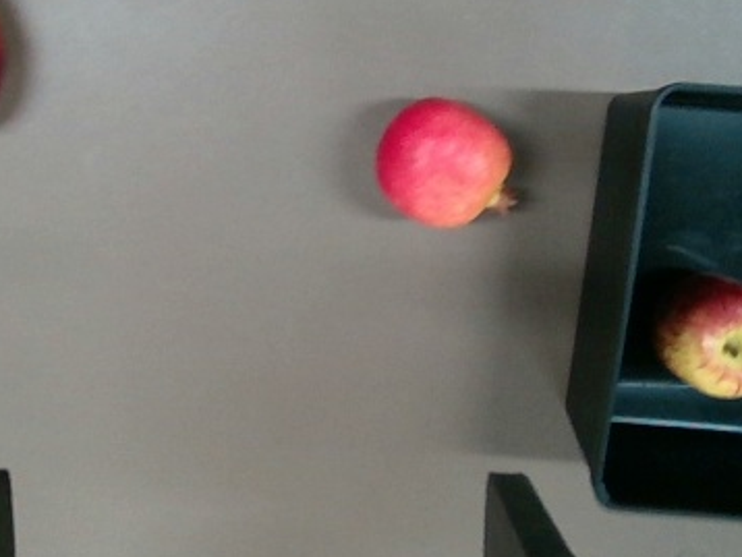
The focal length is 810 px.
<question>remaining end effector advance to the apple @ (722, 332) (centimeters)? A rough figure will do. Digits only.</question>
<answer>30</answer>
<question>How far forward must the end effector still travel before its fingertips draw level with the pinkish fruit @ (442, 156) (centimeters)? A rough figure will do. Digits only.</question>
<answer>30</answer>
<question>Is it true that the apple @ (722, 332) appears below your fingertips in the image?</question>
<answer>no</answer>
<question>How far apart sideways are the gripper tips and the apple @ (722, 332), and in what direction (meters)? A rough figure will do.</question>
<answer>0.26 to the right</answer>
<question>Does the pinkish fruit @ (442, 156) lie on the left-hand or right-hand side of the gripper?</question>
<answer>right</answer>
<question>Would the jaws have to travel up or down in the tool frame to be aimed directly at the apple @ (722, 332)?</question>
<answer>down</answer>
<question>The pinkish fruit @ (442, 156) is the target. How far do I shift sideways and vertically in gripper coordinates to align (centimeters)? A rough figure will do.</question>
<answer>9 to the right and 7 up</answer>
